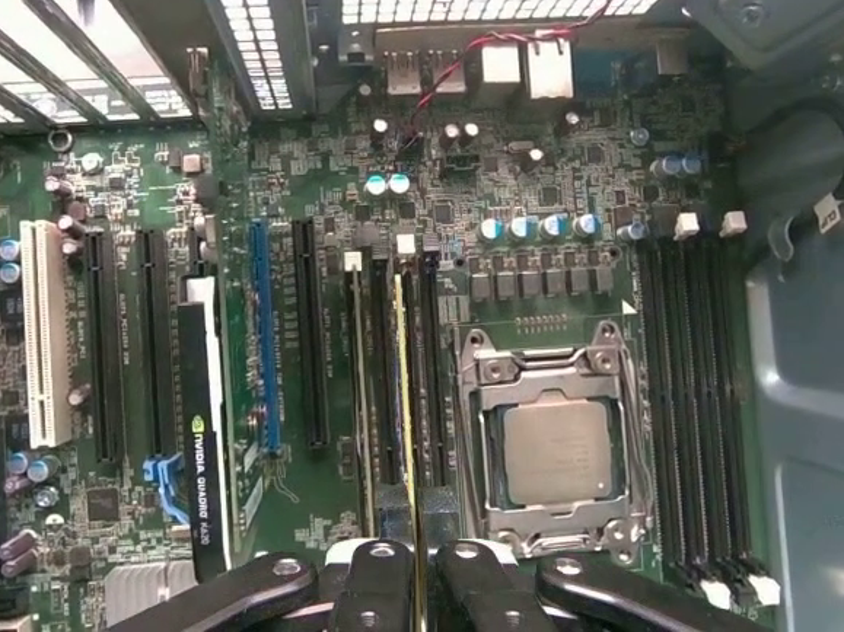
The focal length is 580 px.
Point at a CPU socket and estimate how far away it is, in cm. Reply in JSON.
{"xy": [556, 475], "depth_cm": 23.2}
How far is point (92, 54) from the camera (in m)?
0.172
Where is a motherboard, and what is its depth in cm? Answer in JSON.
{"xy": [296, 337], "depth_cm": 23.5}
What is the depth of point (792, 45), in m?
0.185
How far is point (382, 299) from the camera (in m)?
0.234
